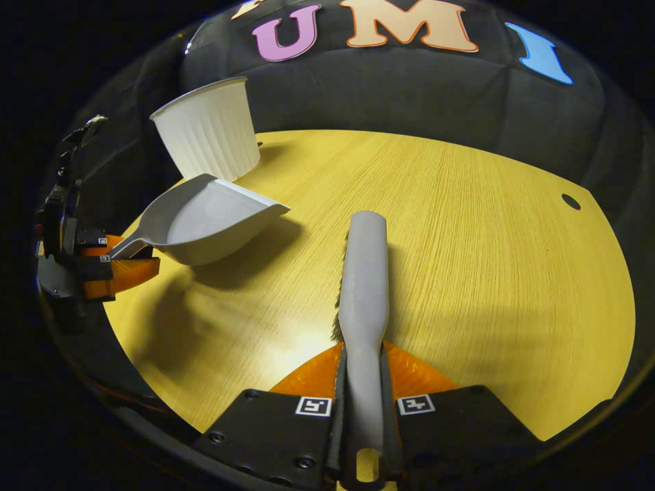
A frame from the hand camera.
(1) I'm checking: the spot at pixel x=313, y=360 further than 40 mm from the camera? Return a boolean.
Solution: true
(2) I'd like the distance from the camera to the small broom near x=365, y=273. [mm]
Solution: 130 mm
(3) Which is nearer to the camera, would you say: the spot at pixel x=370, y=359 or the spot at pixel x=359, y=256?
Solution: the spot at pixel x=370, y=359
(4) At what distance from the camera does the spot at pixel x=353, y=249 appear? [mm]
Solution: 145 mm
